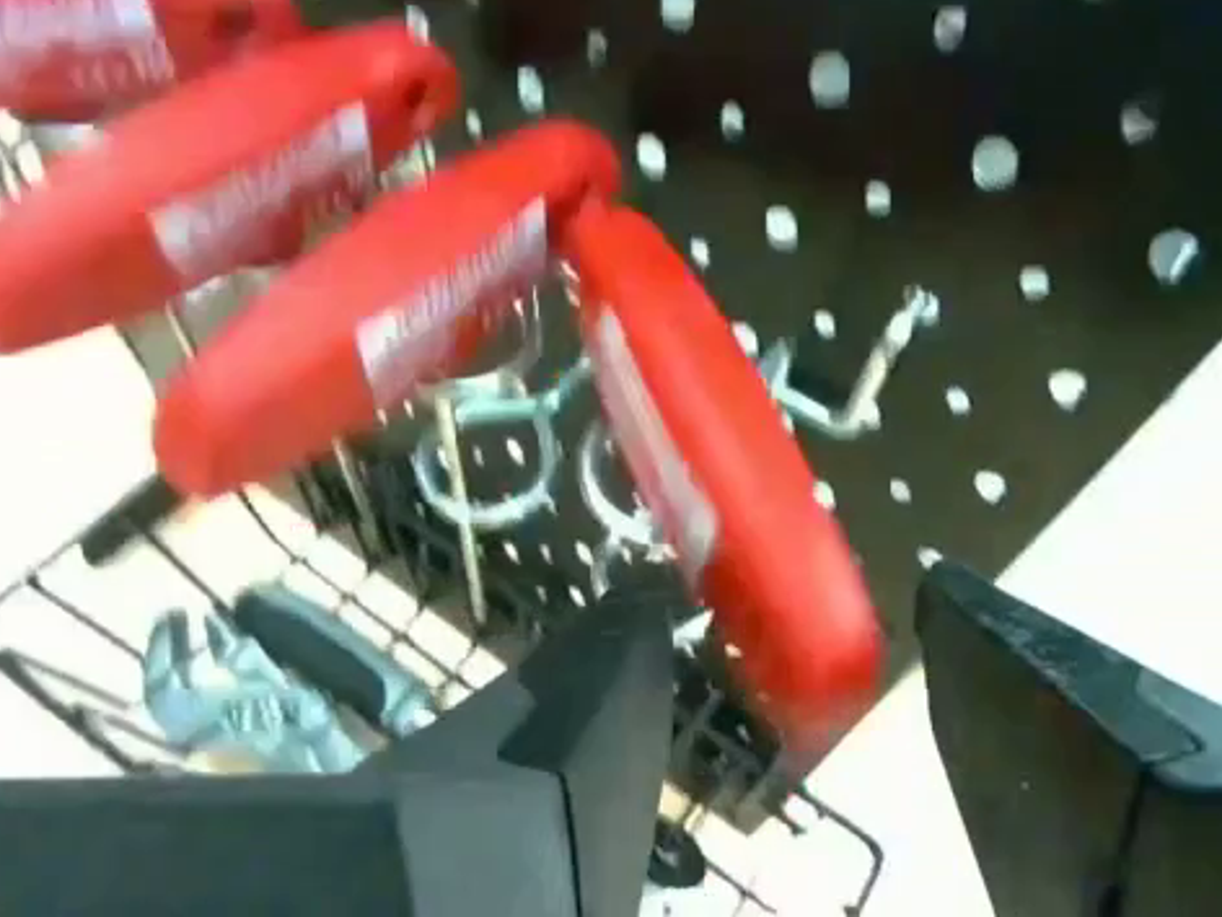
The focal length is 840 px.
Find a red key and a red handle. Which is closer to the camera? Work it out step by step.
Red key: at (713, 454), depth ≈ 9.6 cm
Red handle: at (218, 174), depth ≈ 11.6 cm
Compare the depths: 9.6 < 11.6
Closer: red key
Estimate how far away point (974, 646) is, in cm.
8.5
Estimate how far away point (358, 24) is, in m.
0.149
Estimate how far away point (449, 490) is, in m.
0.251
